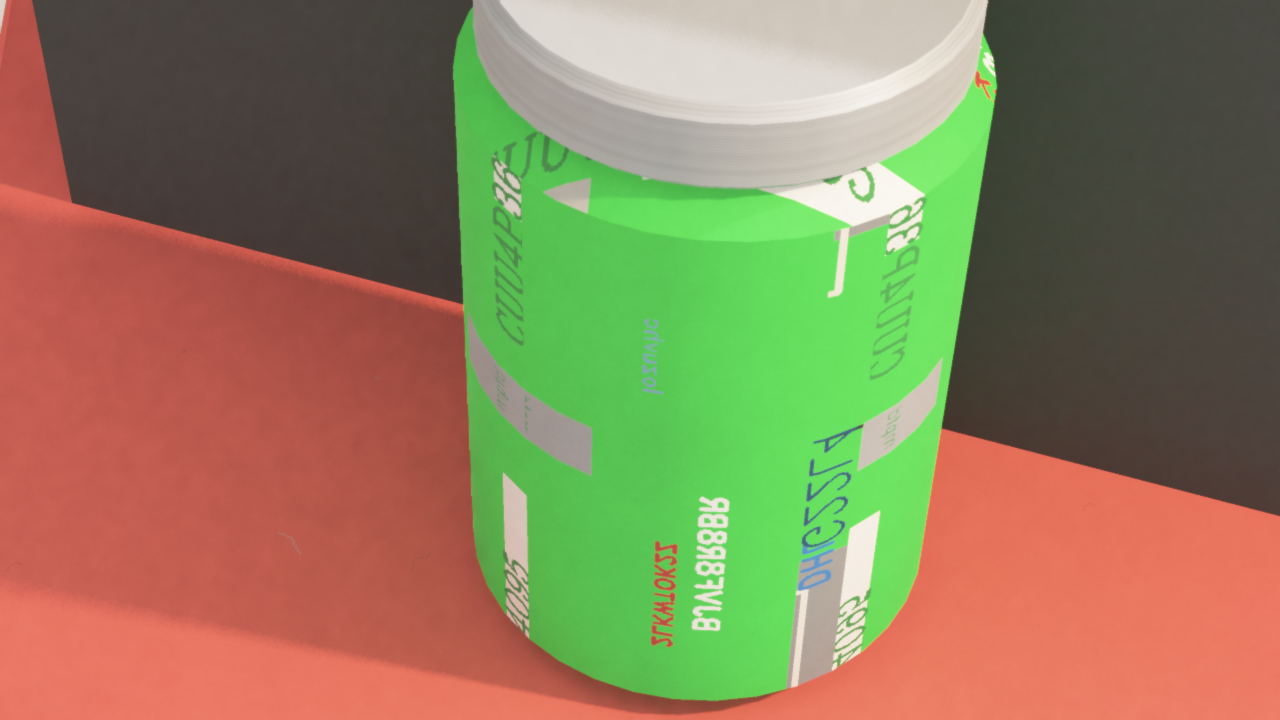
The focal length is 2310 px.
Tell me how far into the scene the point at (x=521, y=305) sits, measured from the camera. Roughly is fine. Depth: 34 centimeters.
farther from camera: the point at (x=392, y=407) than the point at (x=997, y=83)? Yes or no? yes
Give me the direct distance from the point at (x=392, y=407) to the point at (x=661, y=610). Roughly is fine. Roughly 9 centimeters.
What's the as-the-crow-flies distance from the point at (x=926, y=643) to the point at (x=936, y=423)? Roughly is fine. Around 5 centimeters.
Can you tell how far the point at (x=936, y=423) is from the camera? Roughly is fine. Roughly 38 centimeters from the viewpoint.
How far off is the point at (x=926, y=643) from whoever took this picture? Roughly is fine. Maybe 41 centimeters.
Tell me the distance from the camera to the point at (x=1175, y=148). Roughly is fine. Roughly 38 centimeters.
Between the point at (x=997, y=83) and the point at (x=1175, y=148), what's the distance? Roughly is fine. approx 3 centimeters
